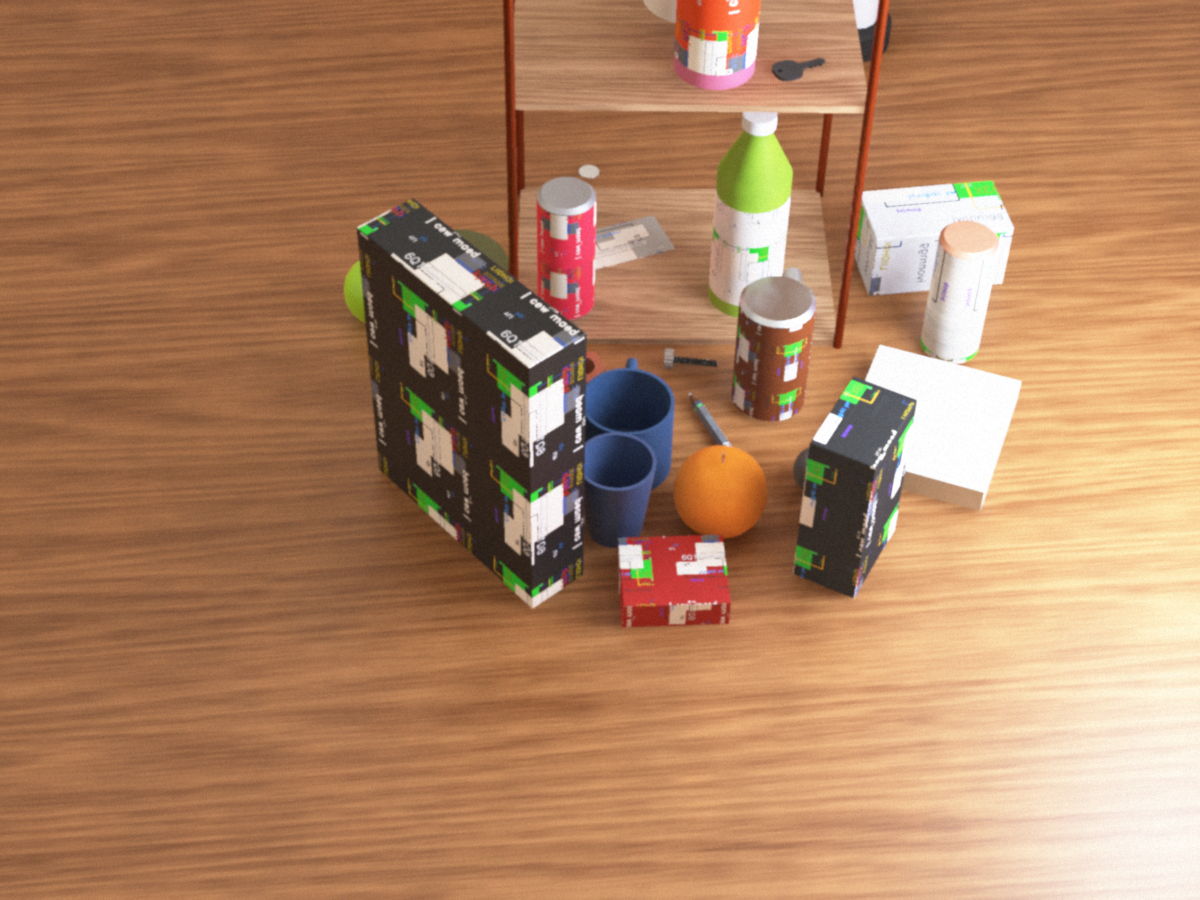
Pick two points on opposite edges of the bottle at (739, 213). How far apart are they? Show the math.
True span ~ 6.6 cm
Edge pixels: (714, 211), (787, 217)
Apparent span = sqrt((787 - 714)**2 + (217 - 211)**2) = 73 px
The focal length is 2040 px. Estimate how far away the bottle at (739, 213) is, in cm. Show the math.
Depth = focal length * true span / apparent span = 2040 * 6.6 / 73 = 184.4 cm
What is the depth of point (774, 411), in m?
1.806
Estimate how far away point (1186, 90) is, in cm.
217.4
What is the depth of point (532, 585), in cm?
164.8
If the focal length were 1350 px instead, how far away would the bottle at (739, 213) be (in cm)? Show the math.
Depth = focal length * true span / apparent span = 1350 * 6.6 / 73 = 122.1 cm
